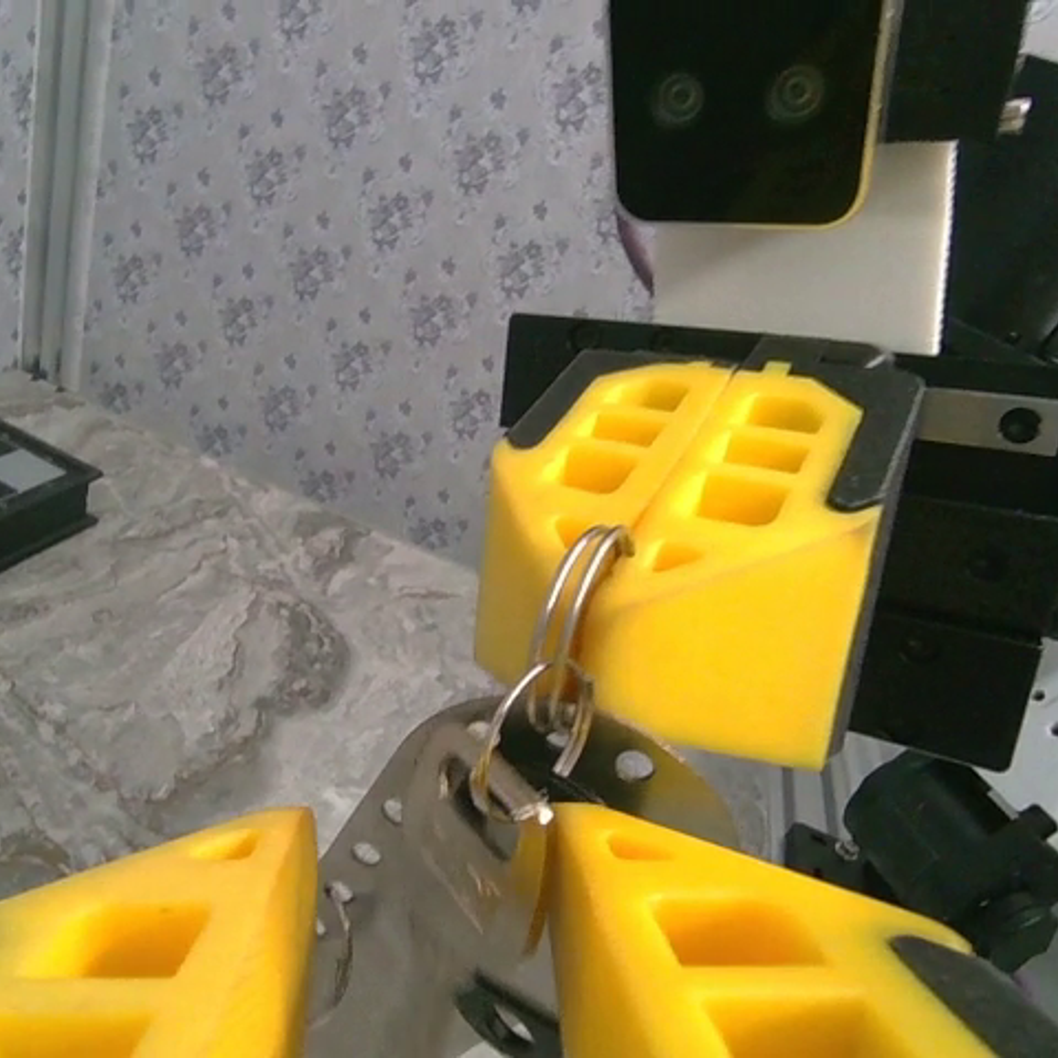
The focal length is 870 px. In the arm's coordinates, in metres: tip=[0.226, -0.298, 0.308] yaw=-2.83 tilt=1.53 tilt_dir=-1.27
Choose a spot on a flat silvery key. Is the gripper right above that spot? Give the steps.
Flat silvery key: at (428, 865)
Where the gripper would land: (386, 966)
Offset right in the picture ~ 0.002 m
Offset up in the picture ~ 0.007 m
Picture right, in the arm's axes = (cos(yaw), sin(yaw)) = (cos(-2.83), sin(-2.83)) = (-0.952, -0.307)
Picture up, in the arm's axes = (-sin(yaw), cos(yaw)) = (0.307, -0.952)
Move = offset right * picture right + offset up * picture up = 0.002 * (-0.952, -0.307) + 0.007 * (0.307, -0.952) = (0.000, -0.007) m
New position = tip + move = (0.226, -0.298) + (0.000, -0.007) = (0.226, -0.305) m
Distance to move = sqrt(0.000**2 + (-0.007)**2) = 0.007 m
Lined up (within 0.02 m)? 0.007 < 0.02, so yes
